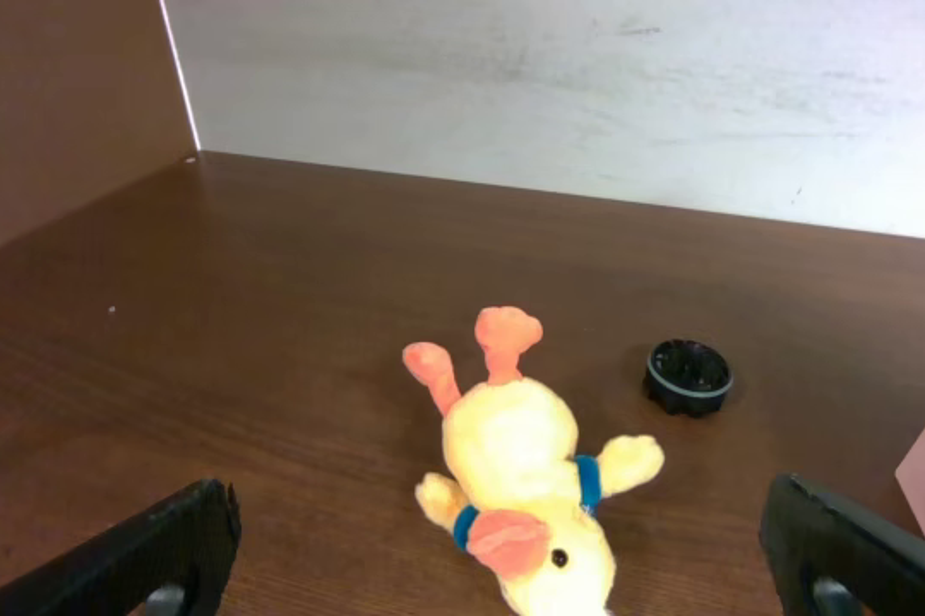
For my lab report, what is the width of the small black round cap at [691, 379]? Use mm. 51 millimetres or so.
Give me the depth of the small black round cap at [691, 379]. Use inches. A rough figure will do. The depth is 14 inches.
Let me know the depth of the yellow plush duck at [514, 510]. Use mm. Roughly 227 millimetres from the viewpoint.
